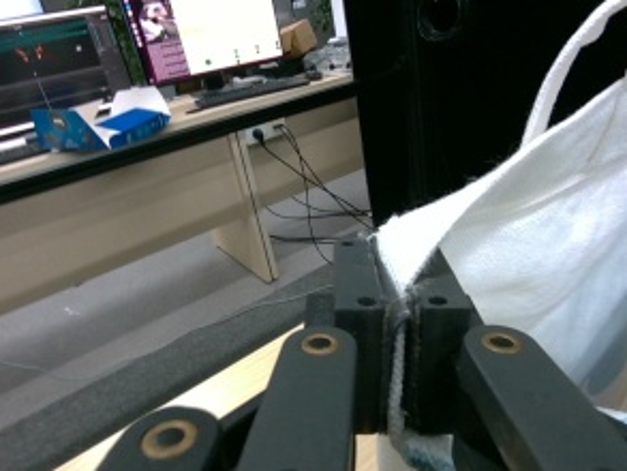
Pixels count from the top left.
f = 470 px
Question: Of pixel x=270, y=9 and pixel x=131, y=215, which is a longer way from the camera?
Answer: pixel x=270, y=9

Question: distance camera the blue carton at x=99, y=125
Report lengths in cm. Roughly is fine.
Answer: about 140cm

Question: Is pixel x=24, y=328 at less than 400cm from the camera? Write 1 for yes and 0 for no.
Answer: 1

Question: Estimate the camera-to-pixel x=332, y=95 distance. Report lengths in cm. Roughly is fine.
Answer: about 171cm

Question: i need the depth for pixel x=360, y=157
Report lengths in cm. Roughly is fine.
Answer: about 212cm

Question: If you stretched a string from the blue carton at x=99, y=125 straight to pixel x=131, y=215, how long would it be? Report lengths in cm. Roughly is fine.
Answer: about 34cm

